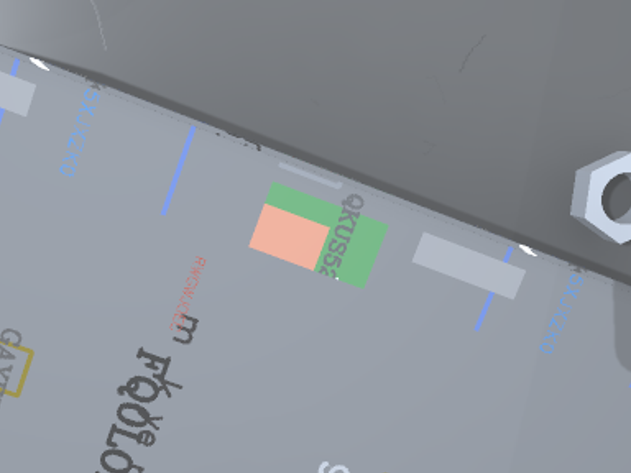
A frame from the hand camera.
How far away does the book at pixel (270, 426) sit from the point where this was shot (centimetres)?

14.0cm

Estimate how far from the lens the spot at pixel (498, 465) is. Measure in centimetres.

14.3cm

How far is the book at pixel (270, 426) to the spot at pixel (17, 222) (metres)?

0.055m

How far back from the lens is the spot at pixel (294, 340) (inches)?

5.5in

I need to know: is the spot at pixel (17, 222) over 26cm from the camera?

no

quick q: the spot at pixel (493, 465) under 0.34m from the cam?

yes

